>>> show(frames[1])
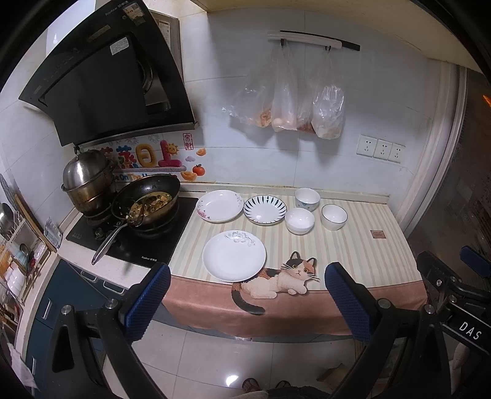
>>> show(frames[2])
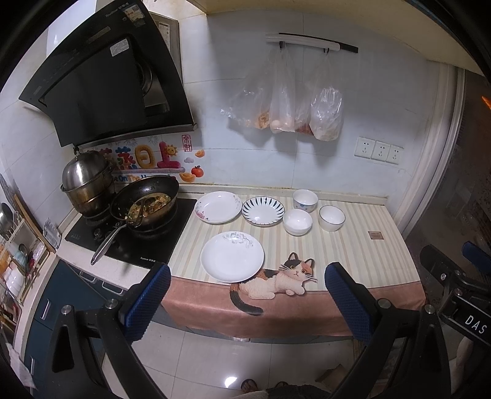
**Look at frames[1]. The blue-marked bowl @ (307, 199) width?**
about 12.3cm

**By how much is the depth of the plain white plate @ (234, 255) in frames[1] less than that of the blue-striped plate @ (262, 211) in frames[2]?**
18.9cm

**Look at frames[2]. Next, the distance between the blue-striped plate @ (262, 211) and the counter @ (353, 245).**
about 43.3cm

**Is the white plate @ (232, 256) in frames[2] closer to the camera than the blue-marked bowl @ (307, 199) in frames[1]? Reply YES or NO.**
YES

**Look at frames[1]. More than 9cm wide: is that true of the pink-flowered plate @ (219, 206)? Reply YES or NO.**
YES

